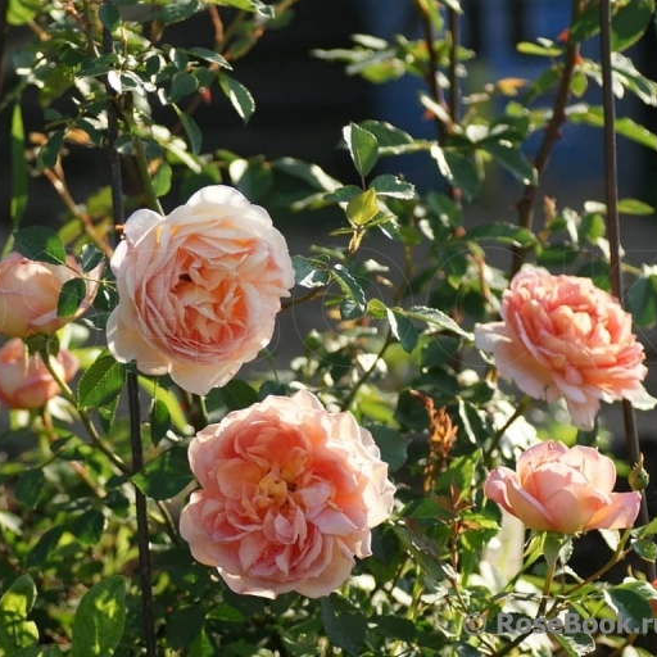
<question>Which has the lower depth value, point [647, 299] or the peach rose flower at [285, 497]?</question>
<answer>the peach rose flower at [285, 497]</answer>
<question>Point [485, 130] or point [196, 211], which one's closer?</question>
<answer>point [196, 211]</answer>
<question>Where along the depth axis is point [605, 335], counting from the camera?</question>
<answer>about 89.3 cm</answer>
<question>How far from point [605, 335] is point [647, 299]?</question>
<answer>about 16.7 cm</answer>
